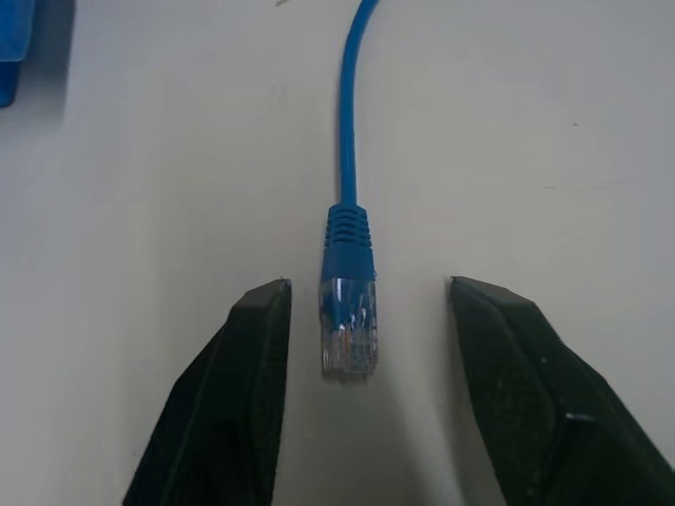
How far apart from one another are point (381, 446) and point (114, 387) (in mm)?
62

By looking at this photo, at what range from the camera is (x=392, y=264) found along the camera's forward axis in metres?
0.10

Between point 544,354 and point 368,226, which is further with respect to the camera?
point 368,226

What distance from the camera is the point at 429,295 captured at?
10.2 cm

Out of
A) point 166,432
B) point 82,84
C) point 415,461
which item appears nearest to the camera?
point 166,432

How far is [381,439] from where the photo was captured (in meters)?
0.09

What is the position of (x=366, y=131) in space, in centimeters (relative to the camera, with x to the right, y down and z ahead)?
(0.8, -3.6, 12.0)

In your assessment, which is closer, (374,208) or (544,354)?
(544,354)

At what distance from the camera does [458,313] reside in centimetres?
9.4

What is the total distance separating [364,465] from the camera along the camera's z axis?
8.7cm

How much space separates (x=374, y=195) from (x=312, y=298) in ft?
0.11

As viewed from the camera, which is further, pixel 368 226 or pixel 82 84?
pixel 82 84

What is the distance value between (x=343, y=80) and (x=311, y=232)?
0.165 feet

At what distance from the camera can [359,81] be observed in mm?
127

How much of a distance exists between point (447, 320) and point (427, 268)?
1.4cm

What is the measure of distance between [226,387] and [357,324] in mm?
36

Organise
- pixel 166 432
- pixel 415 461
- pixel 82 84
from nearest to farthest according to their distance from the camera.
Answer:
pixel 166 432 < pixel 415 461 < pixel 82 84

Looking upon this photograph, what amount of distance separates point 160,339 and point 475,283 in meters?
0.08

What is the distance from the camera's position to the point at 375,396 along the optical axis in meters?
0.09

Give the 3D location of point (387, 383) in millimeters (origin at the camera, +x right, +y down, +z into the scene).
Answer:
(11, 29, 94)

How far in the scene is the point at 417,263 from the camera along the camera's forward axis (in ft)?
0.34

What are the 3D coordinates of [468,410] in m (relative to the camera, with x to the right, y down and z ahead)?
(0.029, 0.034, 0.091)

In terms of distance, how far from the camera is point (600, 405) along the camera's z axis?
0.06m
